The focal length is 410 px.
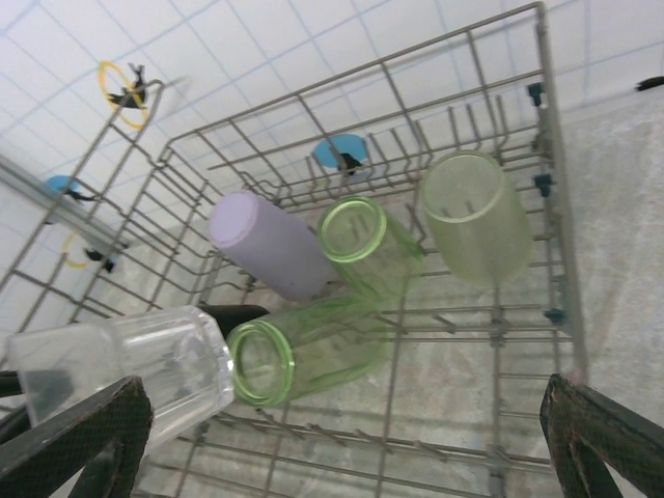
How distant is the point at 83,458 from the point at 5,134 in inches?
31.68

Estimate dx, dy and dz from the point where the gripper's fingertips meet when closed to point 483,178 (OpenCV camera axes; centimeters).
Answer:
(9.9, -8.3, 18.1)

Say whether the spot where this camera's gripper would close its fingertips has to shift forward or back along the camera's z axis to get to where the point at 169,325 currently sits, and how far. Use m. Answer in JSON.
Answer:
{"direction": "forward", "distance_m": 0.126}

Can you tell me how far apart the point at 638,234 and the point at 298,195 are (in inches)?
16.30

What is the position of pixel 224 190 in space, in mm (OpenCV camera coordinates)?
(-194, -103, 706)

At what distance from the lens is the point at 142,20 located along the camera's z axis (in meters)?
0.474

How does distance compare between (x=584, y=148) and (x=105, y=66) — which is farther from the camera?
(x=105, y=66)

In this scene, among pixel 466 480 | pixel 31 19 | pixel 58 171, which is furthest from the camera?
pixel 58 171

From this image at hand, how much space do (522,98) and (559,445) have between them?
48.5 centimetres

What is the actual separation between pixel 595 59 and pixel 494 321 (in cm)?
32.8

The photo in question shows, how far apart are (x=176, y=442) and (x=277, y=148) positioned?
1.324ft

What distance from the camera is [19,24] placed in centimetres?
49.8

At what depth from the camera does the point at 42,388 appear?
176 millimetres

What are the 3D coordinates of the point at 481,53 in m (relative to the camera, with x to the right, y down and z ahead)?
(0.164, -0.221, 0.454)

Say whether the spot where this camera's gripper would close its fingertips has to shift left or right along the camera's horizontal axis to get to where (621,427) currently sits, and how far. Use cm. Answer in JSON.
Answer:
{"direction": "right", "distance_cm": 4.6}

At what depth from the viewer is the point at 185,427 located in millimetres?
206

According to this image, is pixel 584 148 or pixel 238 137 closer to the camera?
pixel 584 148

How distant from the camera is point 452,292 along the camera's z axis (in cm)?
41.5

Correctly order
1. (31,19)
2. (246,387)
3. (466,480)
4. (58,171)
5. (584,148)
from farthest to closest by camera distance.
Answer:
(58,171), (31,19), (584,148), (466,480), (246,387)

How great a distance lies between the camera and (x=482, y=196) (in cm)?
27.2

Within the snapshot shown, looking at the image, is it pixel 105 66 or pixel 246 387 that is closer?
pixel 246 387

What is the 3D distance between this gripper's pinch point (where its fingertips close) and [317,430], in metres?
0.331

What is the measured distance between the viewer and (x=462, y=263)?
0.327m

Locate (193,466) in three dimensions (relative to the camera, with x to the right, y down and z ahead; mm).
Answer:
(-161, 245, 454)

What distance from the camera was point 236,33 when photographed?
0.474 metres

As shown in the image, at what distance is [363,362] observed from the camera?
1.143 ft

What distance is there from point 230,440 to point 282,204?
0.330 meters
